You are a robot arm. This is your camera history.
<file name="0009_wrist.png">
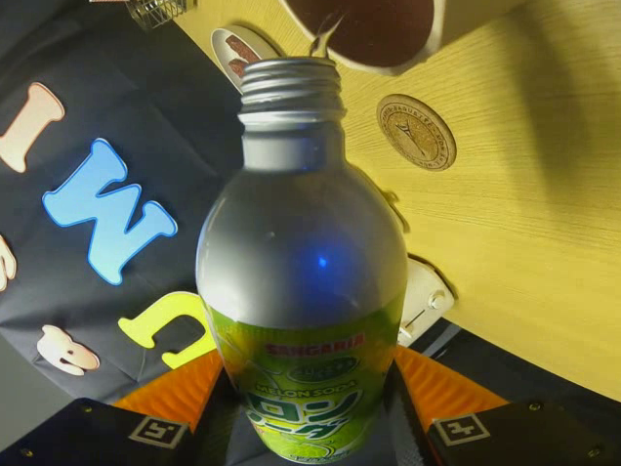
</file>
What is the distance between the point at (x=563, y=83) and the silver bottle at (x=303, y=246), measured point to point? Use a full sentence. The real-world distance between the point at (x=563, y=83) and the silver bottle at (x=303, y=246) is approximately 0.208 meters.
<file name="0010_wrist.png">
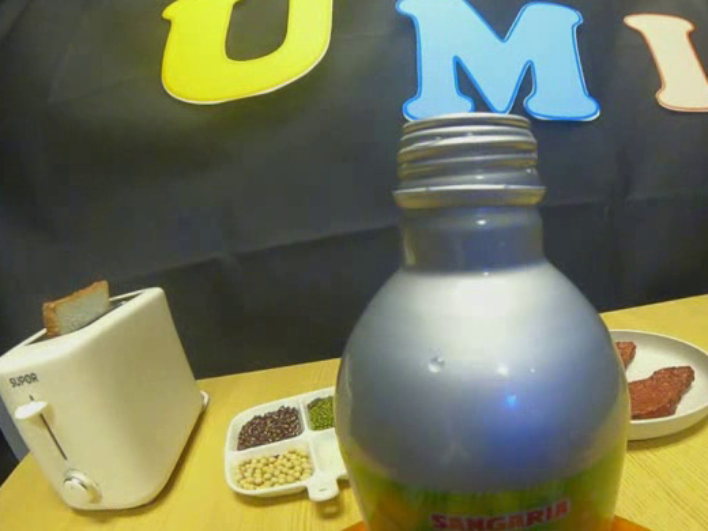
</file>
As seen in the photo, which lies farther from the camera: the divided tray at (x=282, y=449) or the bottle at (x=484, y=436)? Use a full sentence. Checking the divided tray at (x=282, y=449) against the bottle at (x=484, y=436), the farther from the camera turns out to be the divided tray.
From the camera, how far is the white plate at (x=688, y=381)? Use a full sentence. The scene depth at the white plate at (x=688, y=381) is 0.298 meters.
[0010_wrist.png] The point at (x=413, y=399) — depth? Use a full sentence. The distance from the camera to the point at (x=413, y=399) is 0.072 meters.
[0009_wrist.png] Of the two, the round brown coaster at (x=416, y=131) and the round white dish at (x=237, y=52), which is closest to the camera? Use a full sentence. When the round brown coaster at (x=416, y=131) and the round white dish at (x=237, y=52) are compared by distance to the camera, the closer is the round brown coaster.
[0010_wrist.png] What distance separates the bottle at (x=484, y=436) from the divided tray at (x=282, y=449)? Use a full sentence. A straight line from the bottle at (x=484, y=436) to the divided tray at (x=282, y=449) would be 0.315 meters long.
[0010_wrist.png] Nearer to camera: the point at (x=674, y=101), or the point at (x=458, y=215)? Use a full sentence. In the comparison between the point at (x=674, y=101) and the point at (x=458, y=215), the closer to the camera is the point at (x=458, y=215).
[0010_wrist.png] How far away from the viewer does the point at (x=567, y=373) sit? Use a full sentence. Seen from the camera, the point at (x=567, y=373) lies at a depth of 0.068 meters.
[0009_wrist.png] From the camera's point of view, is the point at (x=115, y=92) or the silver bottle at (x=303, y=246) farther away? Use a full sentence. Out of the silver bottle at (x=303, y=246) and the point at (x=115, y=92), the one further from the camera is the point at (x=115, y=92).
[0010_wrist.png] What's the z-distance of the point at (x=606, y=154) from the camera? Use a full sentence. The point at (x=606, y=154) has a depth from the camera of 0.650 meters.
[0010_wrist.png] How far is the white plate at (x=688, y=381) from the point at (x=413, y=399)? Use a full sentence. Between the white plate at (x=688, y=381) and the point at (x=413, y=399), the distance is 0.369 meters.
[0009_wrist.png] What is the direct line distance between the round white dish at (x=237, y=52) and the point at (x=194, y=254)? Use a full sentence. From the round white dish at (x=237, y=52) to the point at (x=194, y=254) it is 0.557 meters.
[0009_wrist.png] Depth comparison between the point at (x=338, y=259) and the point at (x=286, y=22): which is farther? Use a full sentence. Between the point at (x=286, y=22) and the point at (x=338, y=259), the one that lies farther from the camera is the point at (x=286, y=22).
